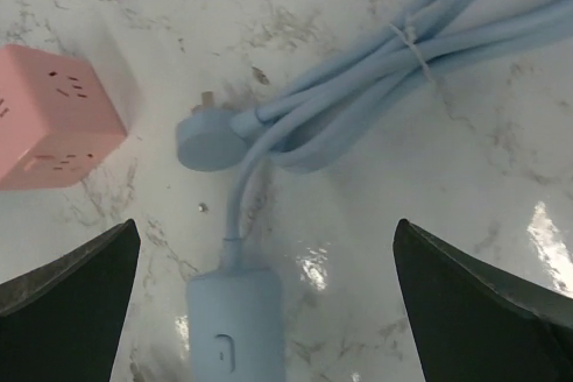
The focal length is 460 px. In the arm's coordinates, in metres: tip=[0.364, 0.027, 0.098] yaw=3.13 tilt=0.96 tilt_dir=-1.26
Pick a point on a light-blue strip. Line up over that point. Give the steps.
Light-blue strip: at (232, 356)
Going straight down, the gripper lands at: (338, 215)
Offset right in the picture ~ -0.047 m
Offset up in the picture ~ -0.069 m
Picture right, in the arm's axes = (cos(yaw), sin(yaw)) = (cos(3.13), sin(3.13)) = (-1.000, 0.012)
Picture up, in the arm's axes = (-sin(yaw), cos(yaw)) = (-0.012, -1.000)
Move = offset right * picture right + offset up * picture up = -0.047 * (-1.000, 0.012) + (-0.069) * (-0.012, -1.000) = (0.048, 0.068) m
Goal = tip + move = (0.364, 0.027) + (0.048, 0.068) = (0.412, 0.095) m
Distance to move = sqrt(0.048**2 + 0.068**2) = 0.083 m
Lined up before moving (within 0.02 m)? 0.083 >= 0.02, so no
